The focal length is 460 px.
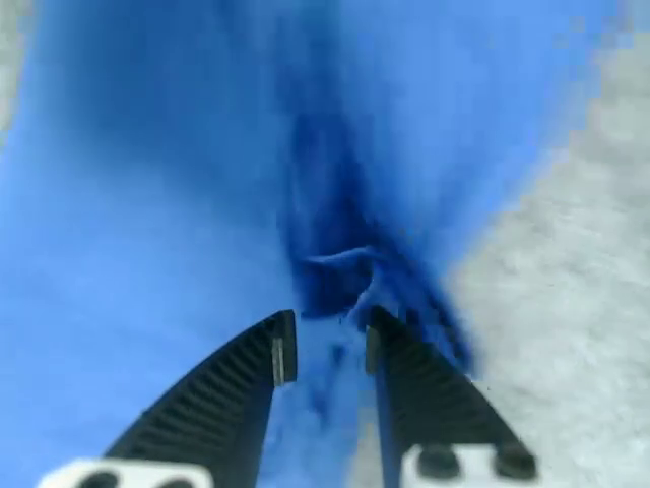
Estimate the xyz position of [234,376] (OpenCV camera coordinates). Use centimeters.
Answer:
(-1.9, 3.1, 10.5)

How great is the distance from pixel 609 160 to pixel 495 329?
63 millimetres

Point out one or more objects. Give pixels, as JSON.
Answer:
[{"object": "blue shirt", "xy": [153, 203]}]

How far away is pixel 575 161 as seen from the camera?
0.380 ft

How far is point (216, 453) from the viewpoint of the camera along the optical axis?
0.271 feet

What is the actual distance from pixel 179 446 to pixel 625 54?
0.400 feet

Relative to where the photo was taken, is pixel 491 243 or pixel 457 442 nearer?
pixel 457 442

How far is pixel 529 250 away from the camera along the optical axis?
13.3 cm

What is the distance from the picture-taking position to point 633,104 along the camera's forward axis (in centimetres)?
10.7

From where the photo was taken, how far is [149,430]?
87 millimetres

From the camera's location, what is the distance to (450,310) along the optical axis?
0.450 ft

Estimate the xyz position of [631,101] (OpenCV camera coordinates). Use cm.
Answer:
(7.3, -3.2, 10.7)

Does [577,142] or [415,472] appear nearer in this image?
[415,472]

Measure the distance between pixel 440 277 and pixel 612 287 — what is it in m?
0.059

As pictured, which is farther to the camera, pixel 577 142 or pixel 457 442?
pixel 577 142

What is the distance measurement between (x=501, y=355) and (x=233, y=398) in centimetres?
10.4

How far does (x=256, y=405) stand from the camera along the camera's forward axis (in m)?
0.104

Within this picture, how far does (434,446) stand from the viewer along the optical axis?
0.081 meters
